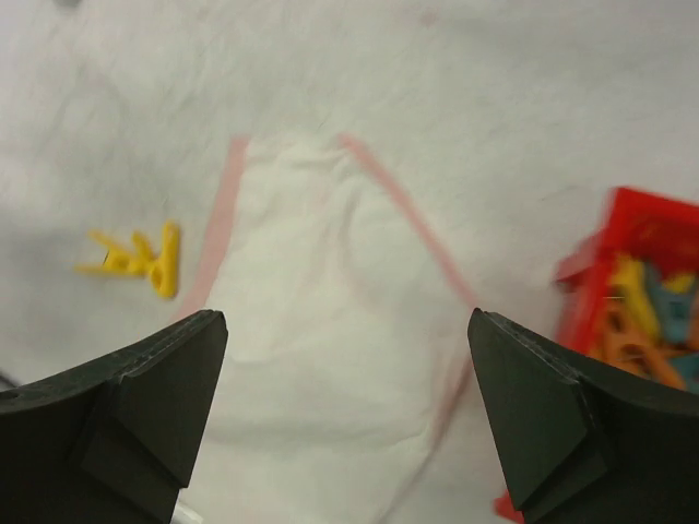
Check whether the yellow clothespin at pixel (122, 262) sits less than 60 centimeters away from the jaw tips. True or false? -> True.
